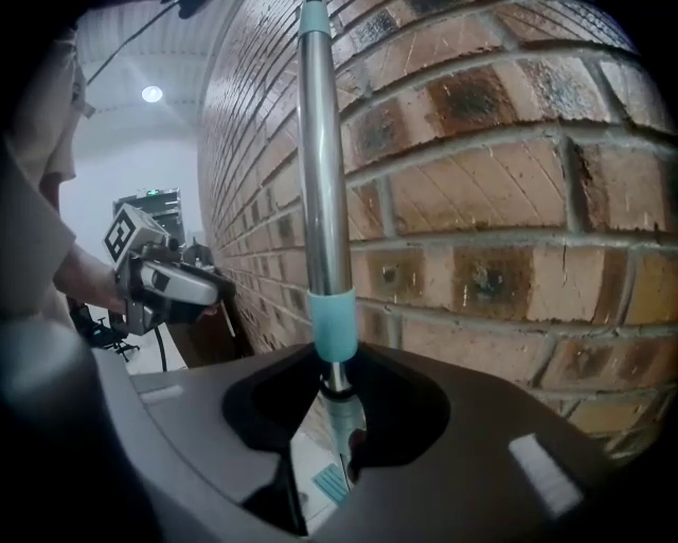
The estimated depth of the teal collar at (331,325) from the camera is 0.08 metres.
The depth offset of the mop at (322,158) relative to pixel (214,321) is -0.83 metres.
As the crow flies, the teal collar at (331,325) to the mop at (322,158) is 0.08 metres.
